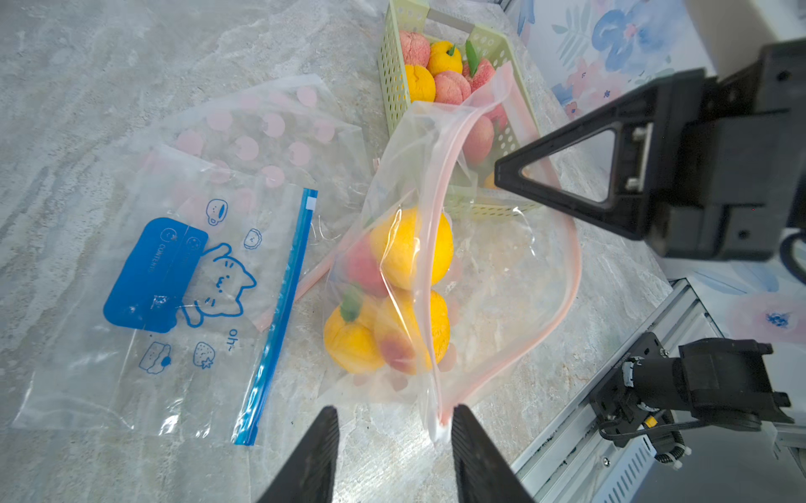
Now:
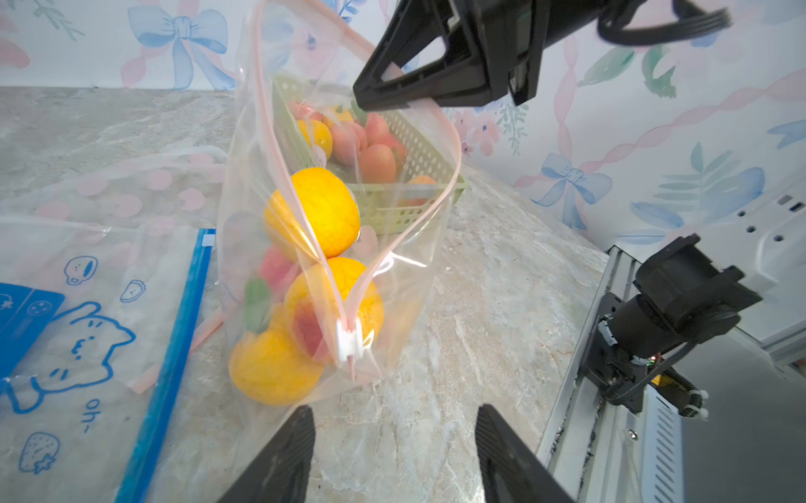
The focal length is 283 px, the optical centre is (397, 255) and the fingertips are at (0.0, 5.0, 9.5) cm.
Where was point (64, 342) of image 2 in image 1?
[211, 275]
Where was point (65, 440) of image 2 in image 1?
[218, 351]
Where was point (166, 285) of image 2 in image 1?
[277, 239]
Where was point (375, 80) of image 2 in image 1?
[521, 168]
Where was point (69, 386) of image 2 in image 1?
[217, 313]
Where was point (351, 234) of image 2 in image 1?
[443, 274]
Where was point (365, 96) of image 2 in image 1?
[505, 178]
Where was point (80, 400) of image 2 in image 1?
[224, 326]
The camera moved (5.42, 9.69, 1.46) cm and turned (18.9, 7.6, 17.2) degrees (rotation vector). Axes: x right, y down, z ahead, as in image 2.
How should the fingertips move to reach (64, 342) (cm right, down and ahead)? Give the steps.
In image 1: (211, 275)
Lens distortion: small
With the camera's turn undone = (211, 275) rotated by (-18.9, -7.6, -17.2) degrees = (157, 459)
Parallax in y = 459 - 342 = 117 px
Pixels from centre = 459 - 255 = 204 px
Depth = (focal length × move down - pixels from centre × move ahead) / parallax = (283 × 9.69 - 204 × 1.46) / 117 = (2742.27 - 297.84) / 117 = 2444.43 / 117 = 20.9 cm
Right of the camera ≈ -24.7 cm
Down from the camera ≈ 6.0 cm
Offset = (right, down, depth) - fingertips = (-24.7, 6.0, 20.9) - (0.0, 5.0, 9.5) = (-24.7, 1.0, 11.4) cm
Would closing now pinch that exact spot? no
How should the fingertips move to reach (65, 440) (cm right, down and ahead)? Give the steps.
In image 1: (218, 351)
Lens distortion: small
With the camera's turn undone = (218, 351) rotated by (-18.9, -7.6, -17.2) degrees = (173, 572)
Parallax in y = 572 - 440 = 132 px
Pixels from centre = 572 - 255 = 317 px
Depth = (focal length × move down - pixels from centre × move ahead) / parallax = (283 × 9.69 - 317 × 1.46) / 132 = (2742.27 - 462.82) / 132 = 2279.45 / 132 = 17.3 cm
Right of the camera ≈ -20.4 cm
Down from the camera ≈ 10.7 cm
Offset = (right, down, depth) - fingertips = (-20.4, 10.7, 17.3) - (0.0, 5.0, 9.5) = (-20.4, 5.7, 7.8) cm
Would closing now pinch that exact spot? no
